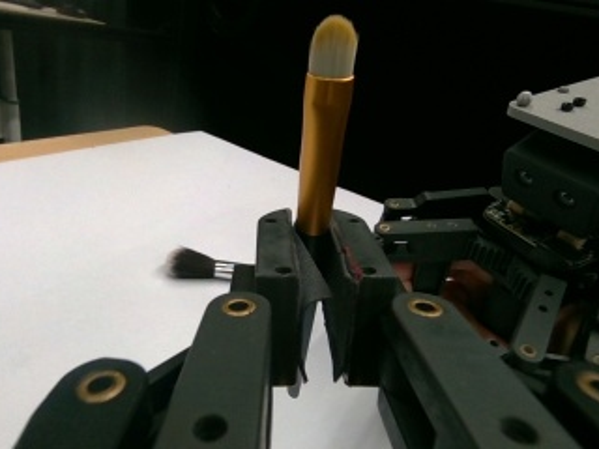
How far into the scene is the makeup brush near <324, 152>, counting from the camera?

9.3 cm.

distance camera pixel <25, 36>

143.8 cm.

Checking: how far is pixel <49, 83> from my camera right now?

162.4 cm.

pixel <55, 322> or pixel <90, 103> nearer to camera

Pixel <55, 322>.

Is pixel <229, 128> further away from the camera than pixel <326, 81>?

Yep.

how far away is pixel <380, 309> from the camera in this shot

7.9 cm.

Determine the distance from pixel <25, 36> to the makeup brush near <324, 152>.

183.1 cm.

